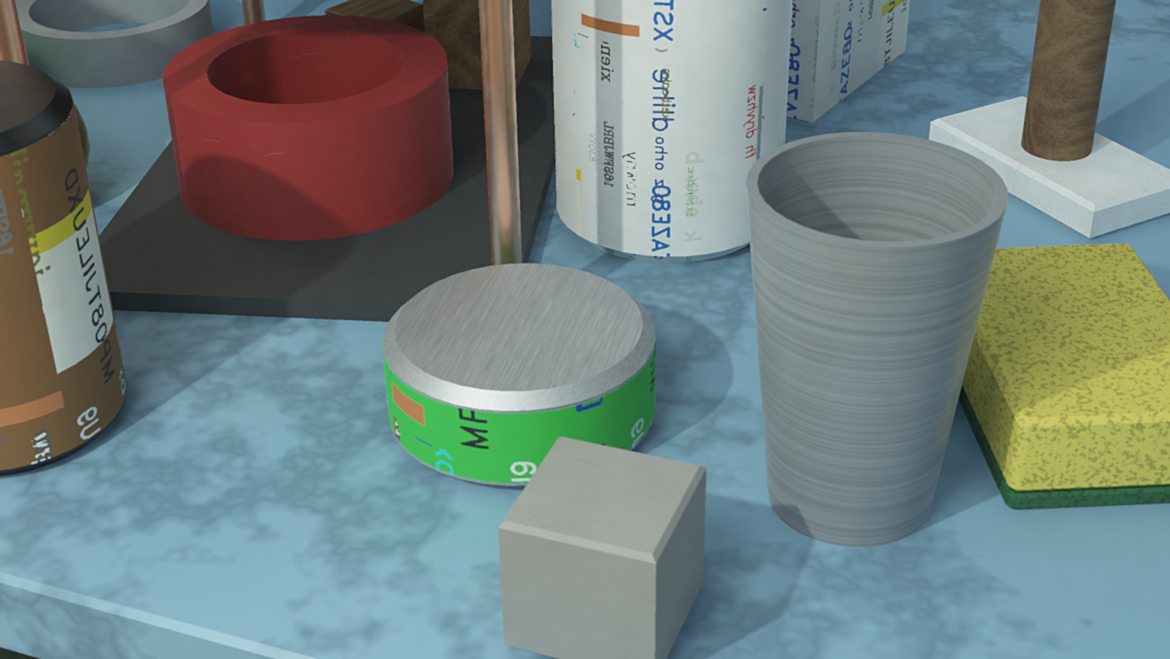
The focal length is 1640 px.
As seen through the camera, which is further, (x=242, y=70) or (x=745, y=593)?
(x=242, y=70)

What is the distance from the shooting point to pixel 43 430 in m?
0.499

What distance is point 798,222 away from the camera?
469mm

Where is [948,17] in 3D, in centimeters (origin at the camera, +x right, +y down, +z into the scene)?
(18.3, -15.7, 82.8)

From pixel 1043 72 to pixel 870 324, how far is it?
25.8 centimetres

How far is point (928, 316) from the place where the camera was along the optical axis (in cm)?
42.3

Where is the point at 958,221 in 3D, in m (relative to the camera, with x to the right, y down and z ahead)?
(0.104, -0.030, 0.458)

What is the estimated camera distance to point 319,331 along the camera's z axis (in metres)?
0.576

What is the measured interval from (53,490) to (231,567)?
2.82 inches

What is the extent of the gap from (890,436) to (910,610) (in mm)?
48

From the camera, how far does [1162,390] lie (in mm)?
479

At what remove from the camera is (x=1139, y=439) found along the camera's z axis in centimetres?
47.1

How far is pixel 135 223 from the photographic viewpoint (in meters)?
0.631

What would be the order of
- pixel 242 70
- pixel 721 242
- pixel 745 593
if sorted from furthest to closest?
pixel 242 70 → pixel 721 242 → pixel 745 593

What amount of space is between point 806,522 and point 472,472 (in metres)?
0.100

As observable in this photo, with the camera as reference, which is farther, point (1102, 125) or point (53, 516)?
point (1102, 125)

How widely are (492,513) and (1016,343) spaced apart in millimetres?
168

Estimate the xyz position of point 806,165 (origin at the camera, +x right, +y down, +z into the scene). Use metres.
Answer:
(0.062, -0.046, 0.463)

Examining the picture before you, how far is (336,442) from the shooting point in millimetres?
518

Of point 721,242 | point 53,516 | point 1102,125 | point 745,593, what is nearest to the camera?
point 745,593

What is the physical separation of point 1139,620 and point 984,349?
9.7 centimetres

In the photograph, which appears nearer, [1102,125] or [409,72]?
[409,72]

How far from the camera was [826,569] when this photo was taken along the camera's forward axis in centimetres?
46.1
